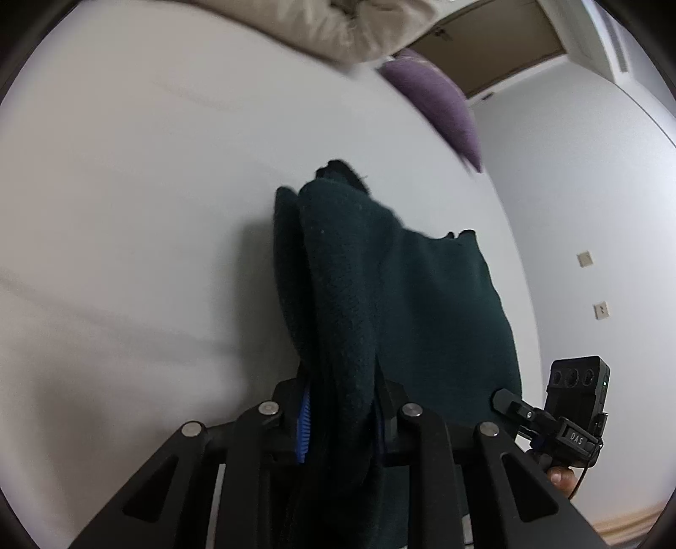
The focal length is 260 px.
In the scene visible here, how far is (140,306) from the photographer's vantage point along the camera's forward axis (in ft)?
0.361

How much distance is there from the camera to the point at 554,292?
127.0 cm

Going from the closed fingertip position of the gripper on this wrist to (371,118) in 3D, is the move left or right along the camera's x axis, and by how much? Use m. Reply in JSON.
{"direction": "right", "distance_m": 0.058}

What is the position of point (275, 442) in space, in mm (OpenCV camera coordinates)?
(-19, 46, 68)

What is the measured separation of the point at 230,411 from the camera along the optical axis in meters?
0.128

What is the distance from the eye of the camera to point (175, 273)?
12.9 cm

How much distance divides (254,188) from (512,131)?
2.824 meters

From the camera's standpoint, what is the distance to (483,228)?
595 mm

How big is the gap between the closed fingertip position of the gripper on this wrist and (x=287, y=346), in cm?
4.7

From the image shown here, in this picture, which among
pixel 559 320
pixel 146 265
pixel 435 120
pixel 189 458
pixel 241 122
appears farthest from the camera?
pixel 559 320

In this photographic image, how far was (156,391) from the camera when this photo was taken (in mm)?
104

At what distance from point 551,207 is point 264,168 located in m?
2.110

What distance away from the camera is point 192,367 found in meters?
0.122

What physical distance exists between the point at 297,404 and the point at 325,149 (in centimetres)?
26.0

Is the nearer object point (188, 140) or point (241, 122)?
point (188, 140)

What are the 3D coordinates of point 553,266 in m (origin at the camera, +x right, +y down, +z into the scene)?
(1.477, -0.166, 1.314)

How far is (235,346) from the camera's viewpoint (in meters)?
0.142

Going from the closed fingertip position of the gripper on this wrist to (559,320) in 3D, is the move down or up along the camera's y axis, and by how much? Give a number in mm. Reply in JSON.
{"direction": "down", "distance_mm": 158}

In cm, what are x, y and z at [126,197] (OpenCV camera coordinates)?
(-13.0, -5.8, 11.4)

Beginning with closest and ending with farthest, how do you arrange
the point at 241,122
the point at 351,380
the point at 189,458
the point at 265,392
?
1. the point at 189,458
2. the point at 351,380
3. the point at 265,392
4. the point at 241,122

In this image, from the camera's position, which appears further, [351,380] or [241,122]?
[241,122]

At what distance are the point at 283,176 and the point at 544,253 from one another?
6.314ft

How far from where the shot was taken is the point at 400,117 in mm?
470

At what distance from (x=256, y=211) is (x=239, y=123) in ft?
0.317

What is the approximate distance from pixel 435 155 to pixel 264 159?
0.501 meters

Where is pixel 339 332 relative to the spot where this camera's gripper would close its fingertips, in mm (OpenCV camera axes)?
(1, -18, -30)

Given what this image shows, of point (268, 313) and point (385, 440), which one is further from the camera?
point (268, 313)
